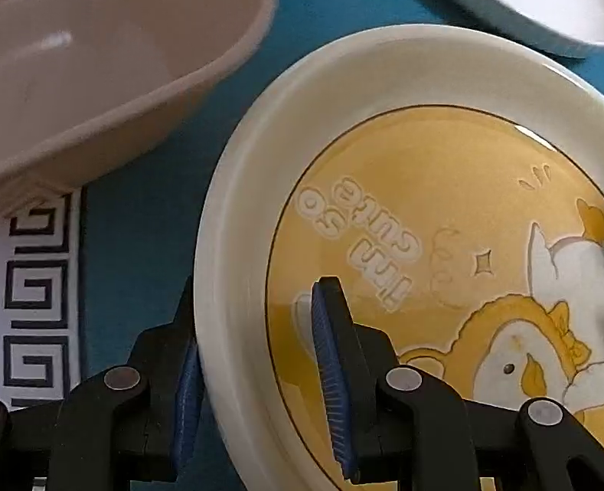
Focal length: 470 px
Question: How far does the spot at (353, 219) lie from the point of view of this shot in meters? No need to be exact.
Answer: 0.15 meters

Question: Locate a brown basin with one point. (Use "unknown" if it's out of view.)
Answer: (19, 32)

